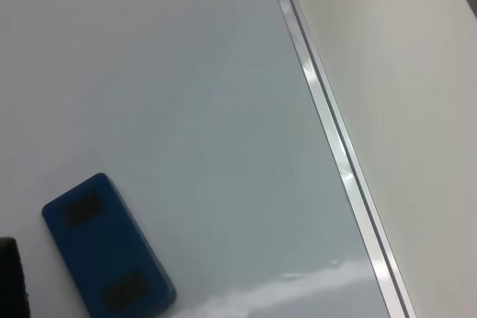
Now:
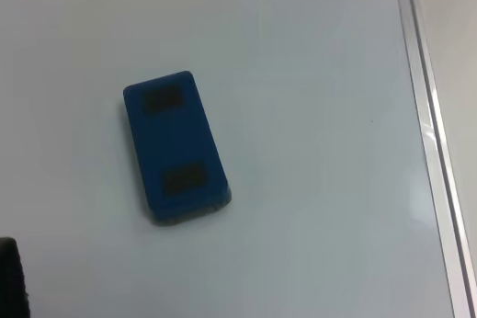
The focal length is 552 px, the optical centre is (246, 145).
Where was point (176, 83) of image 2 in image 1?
[92, 189]
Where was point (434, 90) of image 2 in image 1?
[340, 119]
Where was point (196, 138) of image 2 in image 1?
[126, 245]
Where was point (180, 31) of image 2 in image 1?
[83, 116]
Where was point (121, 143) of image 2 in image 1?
[56, 259]
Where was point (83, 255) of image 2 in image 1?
out of view
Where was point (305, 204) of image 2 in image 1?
[248, 276]
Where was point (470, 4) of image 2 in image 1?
[356, 13]
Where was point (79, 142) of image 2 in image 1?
hidden
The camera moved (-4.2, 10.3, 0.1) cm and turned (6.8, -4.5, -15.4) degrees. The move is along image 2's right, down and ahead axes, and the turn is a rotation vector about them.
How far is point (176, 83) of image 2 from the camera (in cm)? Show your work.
Match in image 1: (92, 189)
Lens distortion: small
Corrected for the turn = (92, 189) rotated by (-6.8, 4.5, 15.4) degrees = (121, 217)
Shift in y = 217 - 83 = 134 px
Pixels from centre = 217 - 145 = 72 px
Depth = (focal length * move down - pixels from centre * move ahead) / shift = (552 * 10.3 - 72 * 0.1) / 134 = (5685.6 - 7.2) / 134 = 5678.4 / 134 = 42.4 cm
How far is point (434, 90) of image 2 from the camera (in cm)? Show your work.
Match in image 1: (340, 119)
Lens distortion: small
Corrected for the turn = (340, 119) rotated by (-6.8, 4.5, 15.4) degrees = (380, 216)
Shift in y = 216 - 90 = 126 px
Pixels from centre = 216 - 145 = 71 px
Depth = (focal length * move down - pixels from centre * move ahead) / shift = (552 * 10.3 - 71 * 0.1) / 126 = (5685.6 - 7.1) / 126 = 5678.5 / 126 = 45.1 cm
